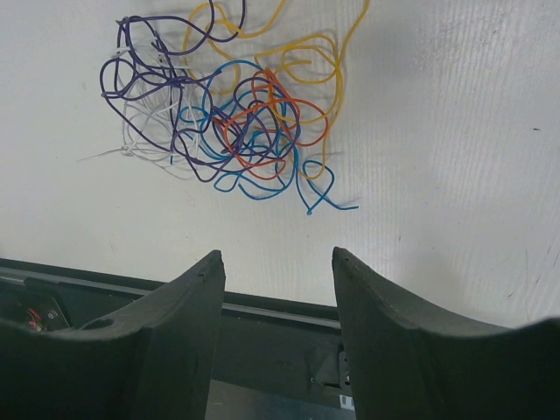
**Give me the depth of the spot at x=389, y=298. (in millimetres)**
About 88 mm.

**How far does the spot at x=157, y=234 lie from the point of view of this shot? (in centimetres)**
About 37.7 cm.

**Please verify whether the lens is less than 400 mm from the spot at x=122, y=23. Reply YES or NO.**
YES.

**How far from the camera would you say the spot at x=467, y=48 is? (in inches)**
About 8.2 in.

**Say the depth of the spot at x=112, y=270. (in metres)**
About 0.434 m.

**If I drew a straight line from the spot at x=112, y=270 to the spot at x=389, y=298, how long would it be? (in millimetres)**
About 425 mm.

